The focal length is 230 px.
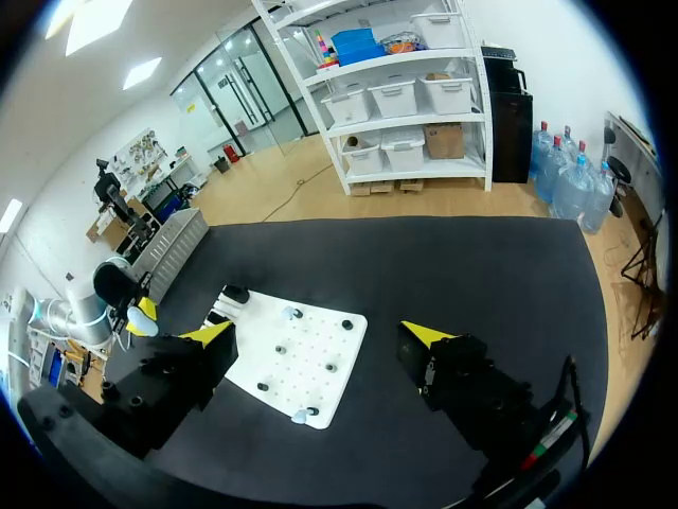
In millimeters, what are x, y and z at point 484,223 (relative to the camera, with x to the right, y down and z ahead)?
(265, -40, 303)

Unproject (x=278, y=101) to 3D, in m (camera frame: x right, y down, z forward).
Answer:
(-0.752, -2.330, 2.974)

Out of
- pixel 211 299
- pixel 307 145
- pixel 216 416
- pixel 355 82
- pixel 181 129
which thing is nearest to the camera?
pixel 216 416

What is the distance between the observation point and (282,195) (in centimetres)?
228.1

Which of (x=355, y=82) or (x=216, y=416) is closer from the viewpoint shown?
(x=216, y=416)

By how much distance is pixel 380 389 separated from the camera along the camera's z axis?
214mm

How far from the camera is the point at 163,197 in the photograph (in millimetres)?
3142

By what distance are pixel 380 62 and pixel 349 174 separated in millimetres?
968

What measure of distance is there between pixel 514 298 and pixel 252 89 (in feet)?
11.067

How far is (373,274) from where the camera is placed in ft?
1.078

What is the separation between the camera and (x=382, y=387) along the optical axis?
8.49 inches

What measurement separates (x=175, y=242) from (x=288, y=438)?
0.582m

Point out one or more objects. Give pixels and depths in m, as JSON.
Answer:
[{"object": "board", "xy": [308, 362], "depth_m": 0.265}]

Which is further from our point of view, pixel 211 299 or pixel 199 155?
pixel 199 155

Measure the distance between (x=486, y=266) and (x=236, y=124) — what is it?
4.483 meters

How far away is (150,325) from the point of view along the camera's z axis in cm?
22.8

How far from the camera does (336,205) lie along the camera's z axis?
5.971 feet

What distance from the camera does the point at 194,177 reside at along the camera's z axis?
12.394 feet
